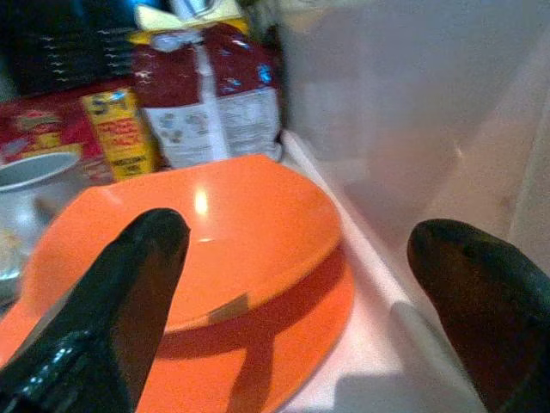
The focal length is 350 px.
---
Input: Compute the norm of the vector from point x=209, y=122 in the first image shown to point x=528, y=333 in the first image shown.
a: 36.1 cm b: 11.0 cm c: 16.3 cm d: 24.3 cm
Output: a
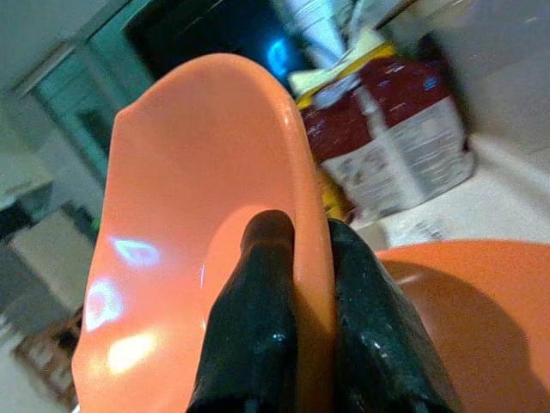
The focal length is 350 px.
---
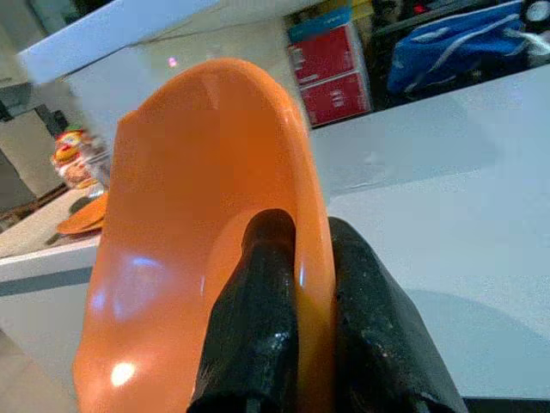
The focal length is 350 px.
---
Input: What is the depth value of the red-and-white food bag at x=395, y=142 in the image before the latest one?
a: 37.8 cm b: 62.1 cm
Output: a
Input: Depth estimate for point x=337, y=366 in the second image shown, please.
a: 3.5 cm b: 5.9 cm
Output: b
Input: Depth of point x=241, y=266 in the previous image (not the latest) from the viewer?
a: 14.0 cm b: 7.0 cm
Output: b
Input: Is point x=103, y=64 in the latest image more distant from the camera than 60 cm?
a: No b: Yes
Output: a
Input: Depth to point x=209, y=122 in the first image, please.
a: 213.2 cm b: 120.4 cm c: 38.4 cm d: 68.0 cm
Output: c
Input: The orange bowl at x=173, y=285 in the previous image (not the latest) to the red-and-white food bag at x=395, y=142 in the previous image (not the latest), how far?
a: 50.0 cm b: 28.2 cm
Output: b
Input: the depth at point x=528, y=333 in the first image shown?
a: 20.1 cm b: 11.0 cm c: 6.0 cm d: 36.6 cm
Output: c
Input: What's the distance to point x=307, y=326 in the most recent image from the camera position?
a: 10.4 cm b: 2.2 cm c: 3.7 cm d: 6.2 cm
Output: d
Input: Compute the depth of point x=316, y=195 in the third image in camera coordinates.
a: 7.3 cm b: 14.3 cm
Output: a
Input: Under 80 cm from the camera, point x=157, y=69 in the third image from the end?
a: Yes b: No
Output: a
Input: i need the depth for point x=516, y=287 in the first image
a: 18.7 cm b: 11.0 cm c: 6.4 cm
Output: c
